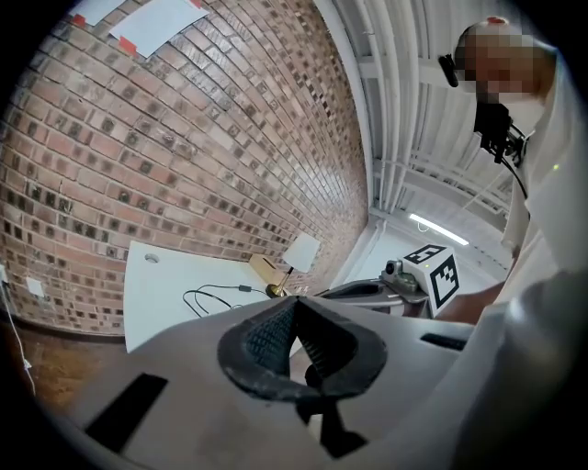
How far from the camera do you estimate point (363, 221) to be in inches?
126.12

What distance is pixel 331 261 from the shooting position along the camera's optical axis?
251.0 cm

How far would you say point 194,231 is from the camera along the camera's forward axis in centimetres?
55.6

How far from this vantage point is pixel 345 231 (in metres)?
2.35

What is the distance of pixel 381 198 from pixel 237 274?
2903 mm

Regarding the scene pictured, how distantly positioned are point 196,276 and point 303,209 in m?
0.87

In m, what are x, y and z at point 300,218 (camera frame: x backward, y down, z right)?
(-1.146, -0.097, 0.050)

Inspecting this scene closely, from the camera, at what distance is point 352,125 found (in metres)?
1.08

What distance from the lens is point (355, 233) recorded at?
3.07m

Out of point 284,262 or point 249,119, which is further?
point 284,262

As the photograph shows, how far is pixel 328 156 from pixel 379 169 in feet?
5.41

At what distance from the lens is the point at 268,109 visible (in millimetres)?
534

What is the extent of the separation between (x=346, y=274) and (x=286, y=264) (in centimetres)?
282.7

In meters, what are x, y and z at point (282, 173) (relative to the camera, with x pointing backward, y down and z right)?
(-0.794, -0.334, -0.074)

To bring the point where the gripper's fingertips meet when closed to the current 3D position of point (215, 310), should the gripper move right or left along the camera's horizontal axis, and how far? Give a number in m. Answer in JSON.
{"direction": "left", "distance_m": 0.272}

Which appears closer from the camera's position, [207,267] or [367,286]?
[367,286]

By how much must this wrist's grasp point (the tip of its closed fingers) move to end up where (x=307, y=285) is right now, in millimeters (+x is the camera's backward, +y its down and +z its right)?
(-2004, 834, 191)

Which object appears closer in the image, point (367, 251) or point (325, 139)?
point (325, 139)

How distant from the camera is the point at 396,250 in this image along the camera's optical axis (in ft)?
10.06

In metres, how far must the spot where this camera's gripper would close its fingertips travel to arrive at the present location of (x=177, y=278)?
0.53

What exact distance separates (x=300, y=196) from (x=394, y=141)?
51.52 inches

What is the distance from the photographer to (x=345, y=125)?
1.01m

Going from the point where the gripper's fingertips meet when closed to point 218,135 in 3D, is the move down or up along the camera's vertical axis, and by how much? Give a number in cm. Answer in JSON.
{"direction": "up", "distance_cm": 43.1}

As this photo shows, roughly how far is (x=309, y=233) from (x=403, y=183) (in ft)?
6.13

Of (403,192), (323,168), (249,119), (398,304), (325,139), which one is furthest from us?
(403,192)

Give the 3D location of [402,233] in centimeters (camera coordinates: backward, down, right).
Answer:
(-309.9, 10.7, 283.3)

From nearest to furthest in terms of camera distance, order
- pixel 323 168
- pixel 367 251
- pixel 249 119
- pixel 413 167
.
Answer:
pixel 249 119
pixel 323 168
pixel 413 167
pixel 367 251
